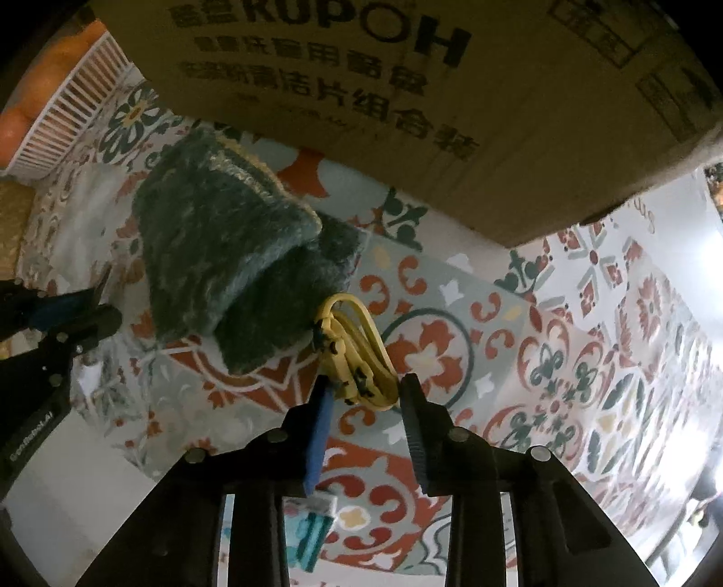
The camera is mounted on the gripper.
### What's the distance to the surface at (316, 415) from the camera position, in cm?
8.8 cm

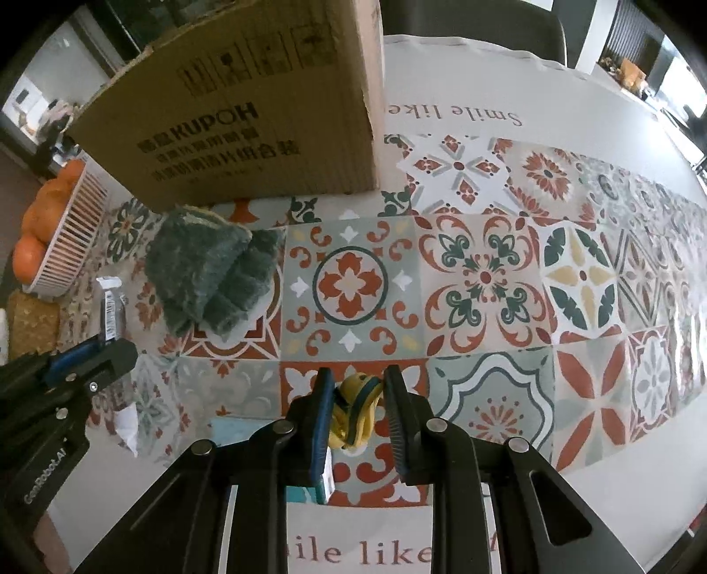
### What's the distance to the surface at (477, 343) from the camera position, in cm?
16.1 cm

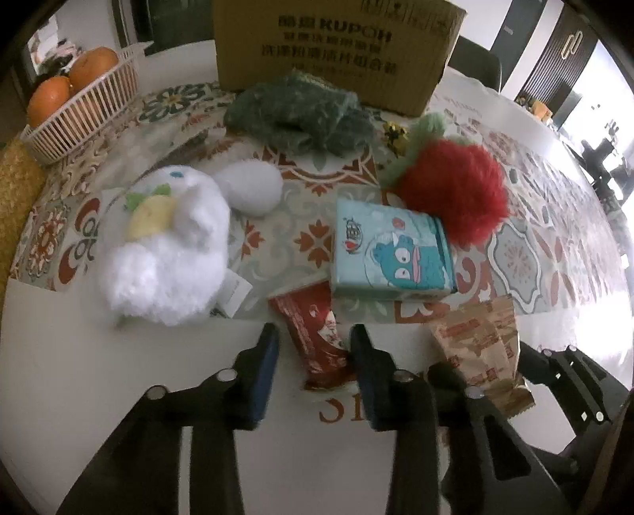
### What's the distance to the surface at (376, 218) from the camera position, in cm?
13.0 cm

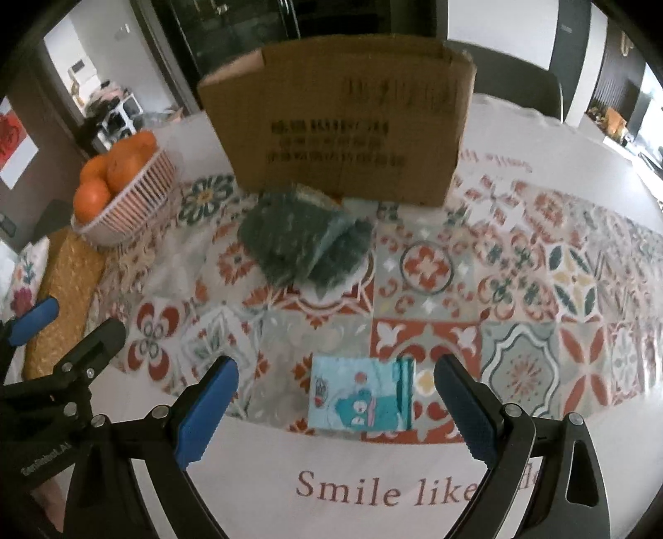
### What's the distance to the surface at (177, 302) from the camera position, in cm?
24.2 cm

